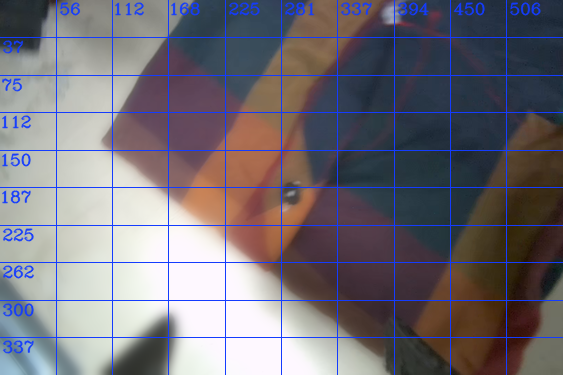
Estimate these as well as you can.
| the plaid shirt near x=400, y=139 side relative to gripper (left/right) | Right |
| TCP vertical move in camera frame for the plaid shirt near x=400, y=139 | Up |
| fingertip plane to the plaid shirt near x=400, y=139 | 0.093 m |
